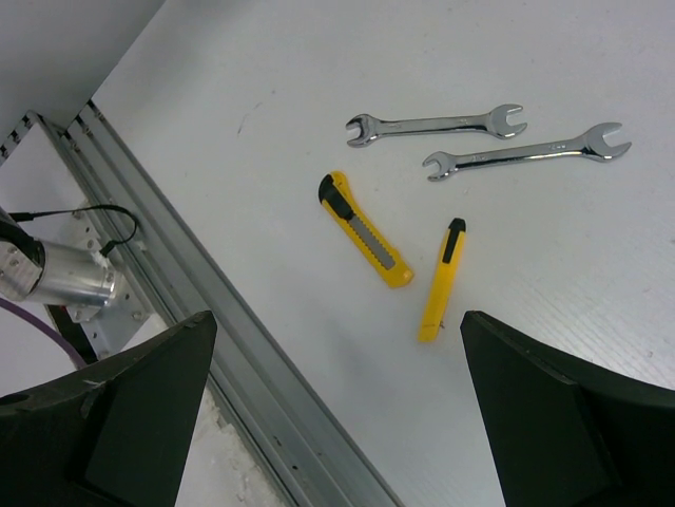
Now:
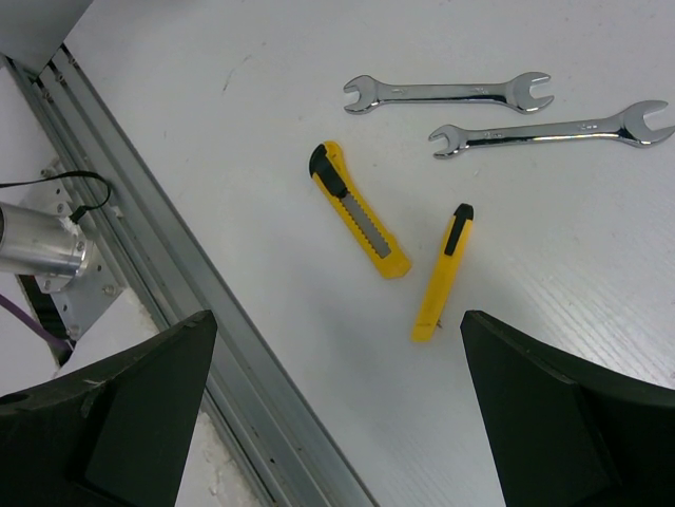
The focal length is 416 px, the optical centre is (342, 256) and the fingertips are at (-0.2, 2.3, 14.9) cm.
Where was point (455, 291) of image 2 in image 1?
[454, 294]
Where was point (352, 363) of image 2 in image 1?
[365, 367]
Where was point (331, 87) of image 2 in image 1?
[334, 125]
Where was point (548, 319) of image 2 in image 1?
[538, 313]
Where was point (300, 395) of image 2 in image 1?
[318, 402]
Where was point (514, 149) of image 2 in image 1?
[496, 169]
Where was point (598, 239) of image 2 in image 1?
[575, 241]
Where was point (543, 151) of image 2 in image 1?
[522, 169]
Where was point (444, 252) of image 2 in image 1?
[442, 261]
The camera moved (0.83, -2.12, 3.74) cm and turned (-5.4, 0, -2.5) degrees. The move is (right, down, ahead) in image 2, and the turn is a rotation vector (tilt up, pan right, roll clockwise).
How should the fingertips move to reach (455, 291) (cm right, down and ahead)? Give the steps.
Same point in image 1: (454, 294)
Lens distortion: small
Corrected for the turn = (454, 294) rotated by (5.4, 0, 2.5) degrees = (453, 260)
Disparity in y = 260 − 291 = -31 px
Pixels from centre = 260 − 256 = 4 px
Depth = (focal length × move down − pixels from centre × move ahead) ÷ disparity = (416 × (-2.12) − 4 × 3.74) ÷ (-31) = (-881.92 − 14.96) ÷ (-31) = -896.88 ÷ (-31) = 28.9 cm
Right of the camera = (x − centre x) × depth ÷ focal length = (455 − 342) × 28.9 ÷ 416 = 7.9 cm
Down from the camera = (y − centre y) × depth ÷ focal length = (291 − 256) × 28.9 ÷ 416 = 2.4 cm
Offset = (right, down, depth) − fingertips = (7.9, 2.4, 28.9) − (-0.2, 2.3, 14.9) = (8.1, 0.1, 14.0) cm
Between the fingers? no
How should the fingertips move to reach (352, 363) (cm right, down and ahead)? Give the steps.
Same point in image 1: (365, 367)
Lens distortion: small
Corrected for the turn = (365, 367) rotated by (5.4, 0, 2.5) degrees = (361, 327)
Disparity in y = 327 − 363 = -36 px
Pixels from centre = 327 − 256 = 71 px
Depth = (focal length × move down − pixels from centre × move ahead) ÷ disparity = (416 × (-2.12) − 71 × 3.74) ÷ (-36) = (-881.92 − 265.54) ÷ (-36) = -1147.46 ÷ (-36) = 31.9 cm
Right of the camera = (x − centre x) × depth ÷ focal length = (352 − 342) × 31.9 ÷ 416 = 0.8 cm
Down from the camera = (y − centre y) × depth ÷ focal length = (363 − 256) × 31.9 ÷ 416 = 8.2 cm
Offset = (right, down, depth) − fingertips = (0.8, 8.2, 31.9) − (-0.2, 2.3, 14.9) = (1.0, 5.9, 17.0) cm
Between the fingers? no
